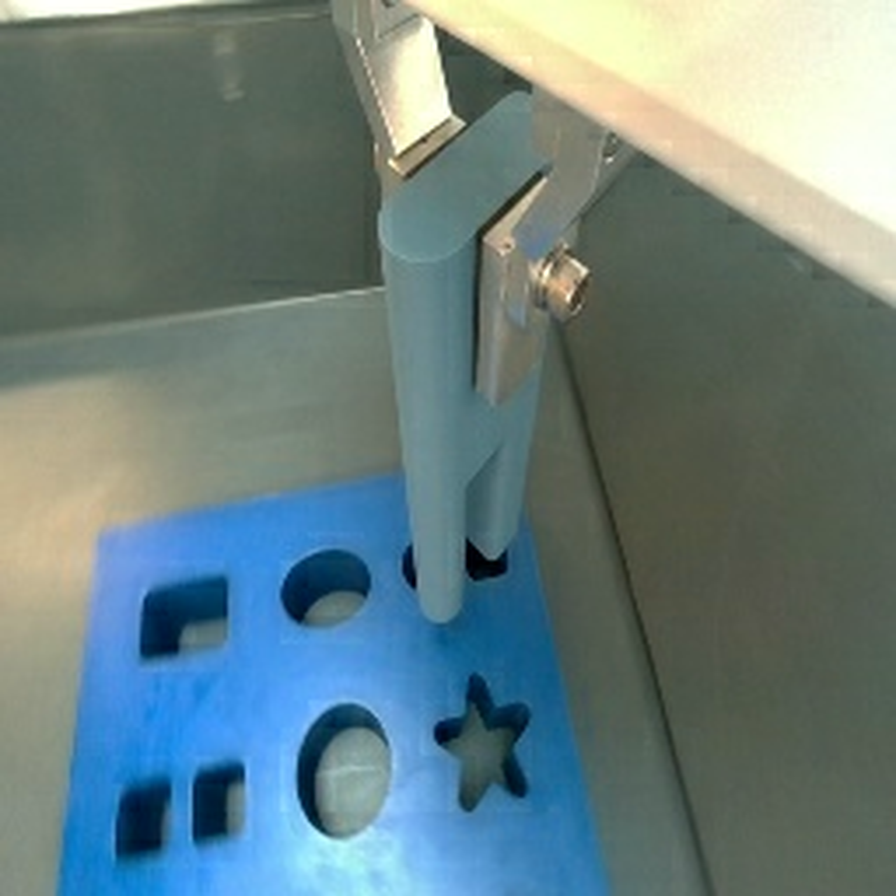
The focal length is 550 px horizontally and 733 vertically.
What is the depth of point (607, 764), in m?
0.298
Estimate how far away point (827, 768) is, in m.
0.245
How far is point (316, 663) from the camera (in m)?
0.267
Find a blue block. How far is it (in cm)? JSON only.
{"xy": [166, 729], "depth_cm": 25.3}
